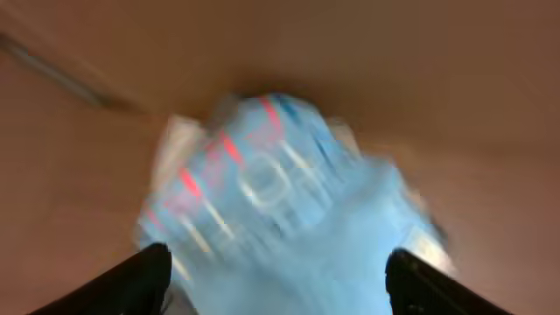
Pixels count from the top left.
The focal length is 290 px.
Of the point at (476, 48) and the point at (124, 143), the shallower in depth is the point at (476, 48).
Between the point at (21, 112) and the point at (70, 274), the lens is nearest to the point at (70, 274).
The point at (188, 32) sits 0.233 m from the camera.
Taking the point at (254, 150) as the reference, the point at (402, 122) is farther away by 0.063 m.
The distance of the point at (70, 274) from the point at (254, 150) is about 0.300 m.
